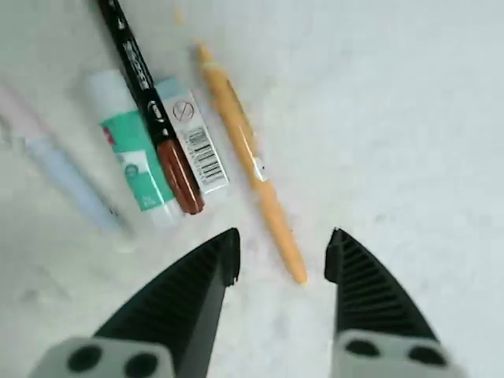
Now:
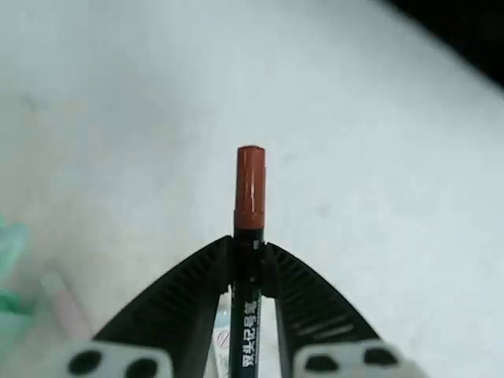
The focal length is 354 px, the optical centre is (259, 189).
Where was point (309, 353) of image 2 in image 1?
on the gripper
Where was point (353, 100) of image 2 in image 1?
out of view
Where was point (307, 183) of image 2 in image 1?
out of view
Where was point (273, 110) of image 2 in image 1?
out of view
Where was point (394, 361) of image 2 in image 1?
on the gripper
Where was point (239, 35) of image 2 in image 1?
out of view
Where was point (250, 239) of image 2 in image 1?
moved
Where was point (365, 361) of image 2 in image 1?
on the gripper
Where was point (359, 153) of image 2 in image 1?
out of view
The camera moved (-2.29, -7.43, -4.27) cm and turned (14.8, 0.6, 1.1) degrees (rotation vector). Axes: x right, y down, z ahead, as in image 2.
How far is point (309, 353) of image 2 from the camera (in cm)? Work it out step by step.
Match in image 1: it moves with the camera, so can't triangulate
Depth ~ 7.9 cm
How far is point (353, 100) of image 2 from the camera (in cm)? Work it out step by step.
Match in image 1: out of view, so can't triangulate
Depth ~ 28.7 cm
